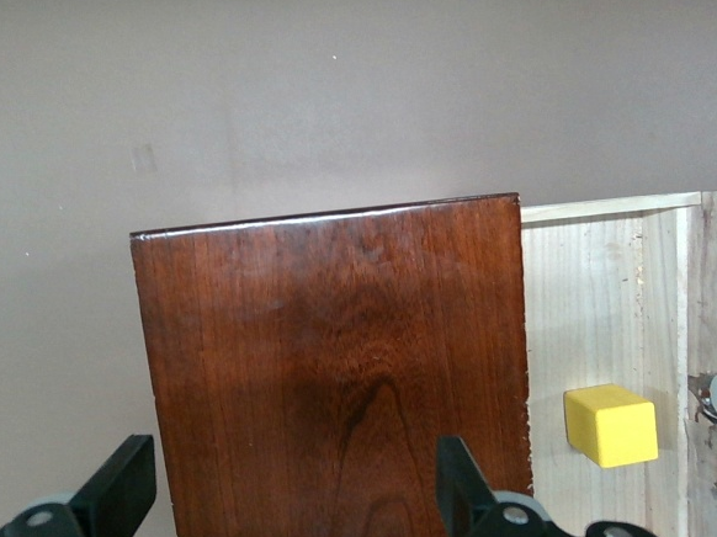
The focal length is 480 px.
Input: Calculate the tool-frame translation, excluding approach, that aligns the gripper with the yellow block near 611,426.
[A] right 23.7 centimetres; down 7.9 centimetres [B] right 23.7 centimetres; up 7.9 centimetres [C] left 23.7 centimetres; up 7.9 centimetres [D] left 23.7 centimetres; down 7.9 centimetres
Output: [A]
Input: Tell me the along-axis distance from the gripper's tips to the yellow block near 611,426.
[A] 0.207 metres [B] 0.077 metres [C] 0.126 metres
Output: [A]
